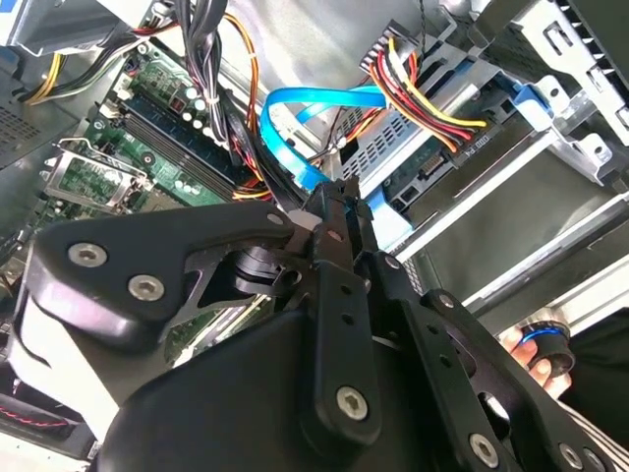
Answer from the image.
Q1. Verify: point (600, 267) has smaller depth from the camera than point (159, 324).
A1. No.

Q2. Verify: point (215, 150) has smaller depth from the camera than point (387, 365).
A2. No.

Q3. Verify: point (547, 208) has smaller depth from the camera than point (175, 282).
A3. No.

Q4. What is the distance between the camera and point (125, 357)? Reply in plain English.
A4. It's roughly 66 millimetres from the lens.

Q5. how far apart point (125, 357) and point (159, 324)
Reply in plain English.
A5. 8 millimetres

